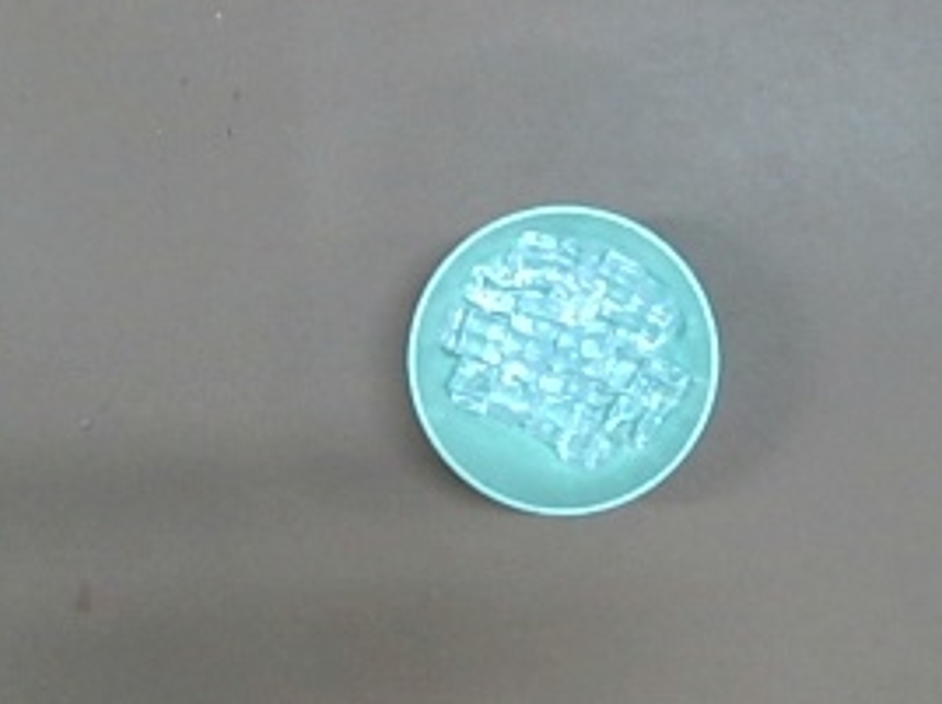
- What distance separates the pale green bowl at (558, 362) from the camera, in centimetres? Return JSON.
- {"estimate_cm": 61.6}
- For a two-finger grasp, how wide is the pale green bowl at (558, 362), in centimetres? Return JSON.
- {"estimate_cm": 13.7}
